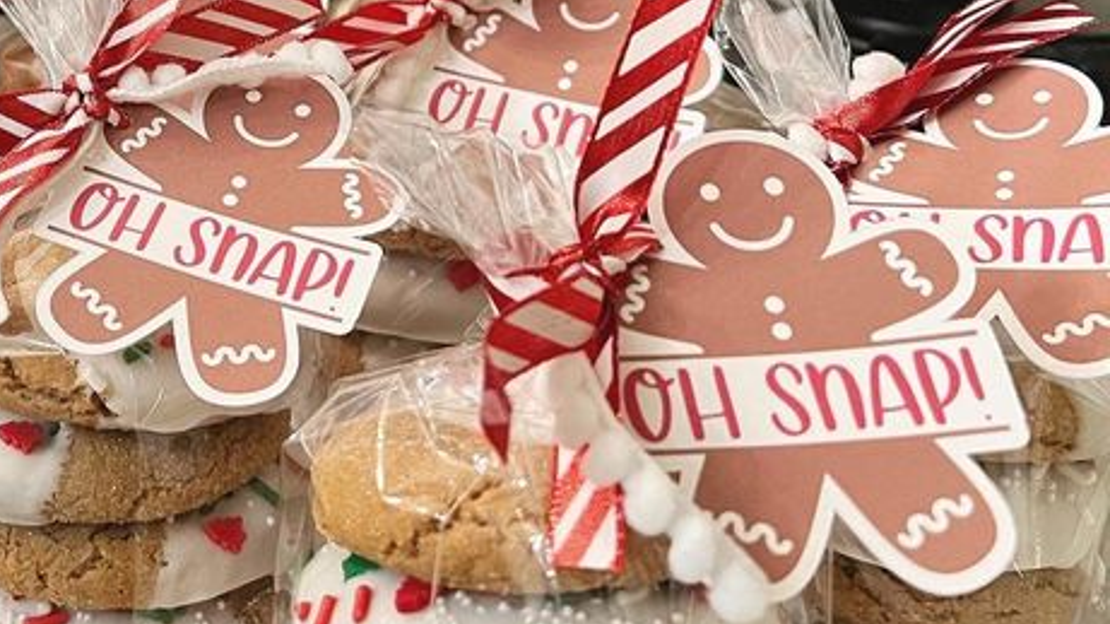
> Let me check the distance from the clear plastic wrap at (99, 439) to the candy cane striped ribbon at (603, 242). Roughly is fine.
9cm
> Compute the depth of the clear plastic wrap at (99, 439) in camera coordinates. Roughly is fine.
45cm
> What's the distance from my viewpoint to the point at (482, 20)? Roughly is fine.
51cm
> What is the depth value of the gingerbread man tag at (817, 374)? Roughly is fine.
41cm
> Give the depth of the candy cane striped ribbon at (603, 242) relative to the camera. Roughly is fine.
41cm
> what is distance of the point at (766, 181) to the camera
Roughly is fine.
43cm
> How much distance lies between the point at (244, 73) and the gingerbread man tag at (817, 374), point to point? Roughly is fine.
11cm
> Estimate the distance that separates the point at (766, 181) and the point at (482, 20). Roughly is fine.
9cm
